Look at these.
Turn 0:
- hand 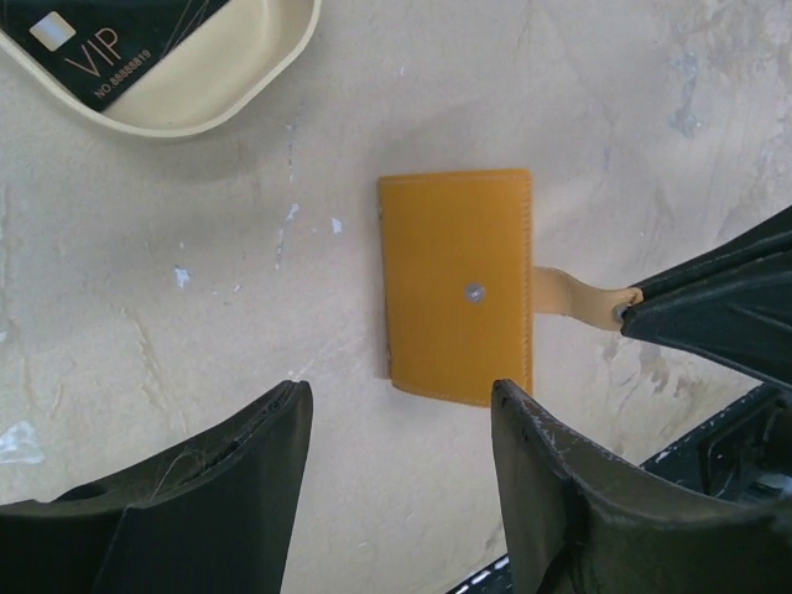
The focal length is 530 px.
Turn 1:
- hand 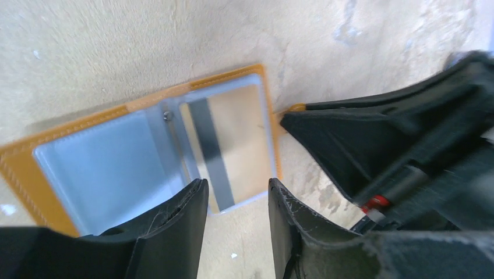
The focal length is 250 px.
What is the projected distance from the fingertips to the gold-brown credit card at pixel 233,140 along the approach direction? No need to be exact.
About 5 centimetres.
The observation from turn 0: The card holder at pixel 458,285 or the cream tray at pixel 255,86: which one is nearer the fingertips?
That's the card holder.
